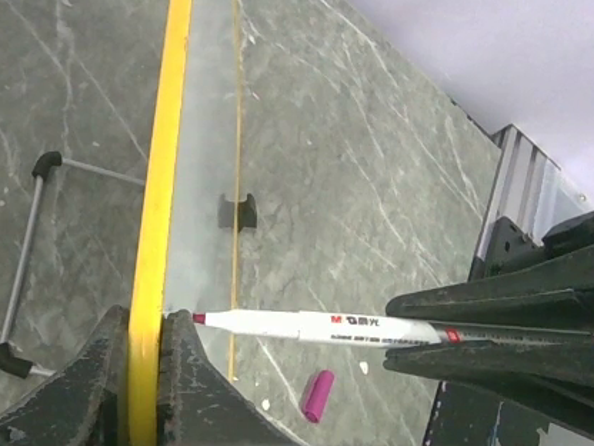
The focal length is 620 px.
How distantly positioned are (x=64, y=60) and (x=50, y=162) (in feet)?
0.337

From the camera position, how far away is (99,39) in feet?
1.622

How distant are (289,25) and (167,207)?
0.579 m

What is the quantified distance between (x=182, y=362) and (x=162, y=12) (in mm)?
516

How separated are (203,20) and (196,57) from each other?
0.068ft

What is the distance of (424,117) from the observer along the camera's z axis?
758 mm

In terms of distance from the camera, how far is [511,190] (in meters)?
0.794

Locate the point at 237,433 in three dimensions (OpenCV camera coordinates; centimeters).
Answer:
(-0.8, 2.7, 7.7)

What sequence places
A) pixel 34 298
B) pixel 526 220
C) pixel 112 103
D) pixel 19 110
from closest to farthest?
pixel 34 298
pixel 19 110
pixel 112 103
pixel 526 220

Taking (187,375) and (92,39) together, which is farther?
(92,39)

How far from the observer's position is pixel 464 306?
195mm

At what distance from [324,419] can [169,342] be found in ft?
1.205

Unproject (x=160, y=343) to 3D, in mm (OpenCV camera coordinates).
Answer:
(-27, 23, 117)

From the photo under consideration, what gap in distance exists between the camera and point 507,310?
19.5cm

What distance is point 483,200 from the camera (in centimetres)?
74.8

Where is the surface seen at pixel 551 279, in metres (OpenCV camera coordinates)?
(0.069, 0.016, 0.185)

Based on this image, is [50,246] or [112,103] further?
[112,103]

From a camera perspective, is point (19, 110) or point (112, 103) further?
point (112, 103)

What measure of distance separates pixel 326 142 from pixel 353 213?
0.079 metres

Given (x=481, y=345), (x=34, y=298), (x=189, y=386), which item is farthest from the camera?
(x=34, y=298)

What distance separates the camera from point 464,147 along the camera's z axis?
778 millimetres

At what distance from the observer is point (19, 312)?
1.138 feet

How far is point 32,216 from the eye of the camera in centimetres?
37.9
